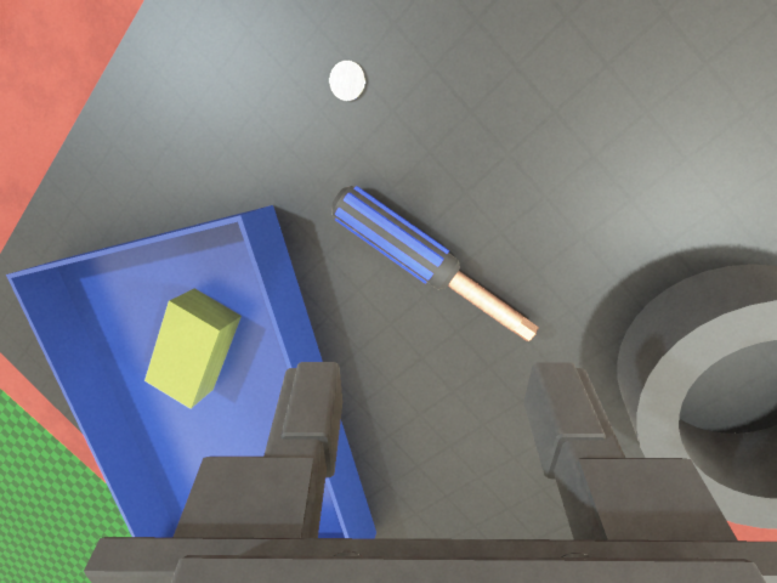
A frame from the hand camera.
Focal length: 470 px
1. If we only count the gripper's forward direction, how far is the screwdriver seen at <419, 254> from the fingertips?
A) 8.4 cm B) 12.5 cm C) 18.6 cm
B
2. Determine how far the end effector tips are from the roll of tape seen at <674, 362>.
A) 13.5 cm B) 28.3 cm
A
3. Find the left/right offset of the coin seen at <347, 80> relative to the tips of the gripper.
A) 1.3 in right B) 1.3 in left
B
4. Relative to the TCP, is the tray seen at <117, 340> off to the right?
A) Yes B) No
B
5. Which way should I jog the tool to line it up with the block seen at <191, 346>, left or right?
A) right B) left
B
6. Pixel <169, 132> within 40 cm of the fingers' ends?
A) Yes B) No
A
